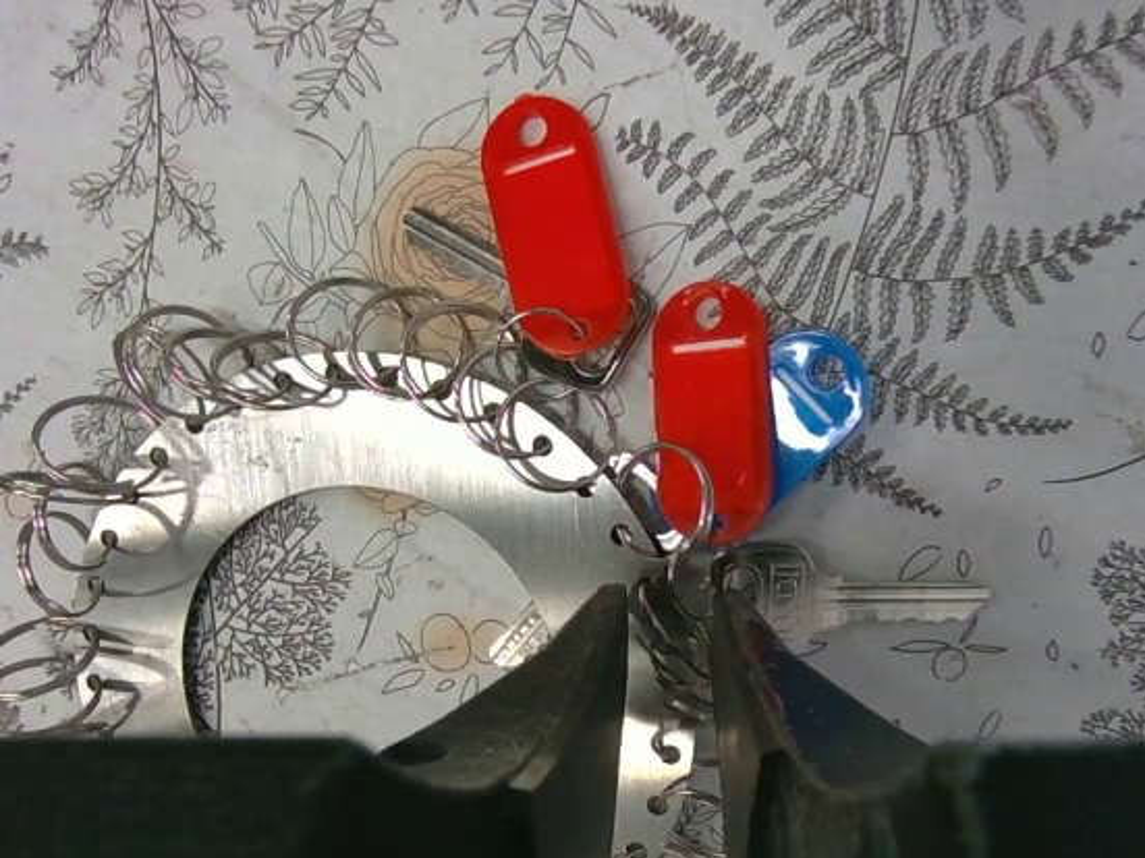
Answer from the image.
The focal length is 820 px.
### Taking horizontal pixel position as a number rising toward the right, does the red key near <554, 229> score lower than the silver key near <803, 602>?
Yes.

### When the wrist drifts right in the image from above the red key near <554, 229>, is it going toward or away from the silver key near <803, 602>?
Toward.

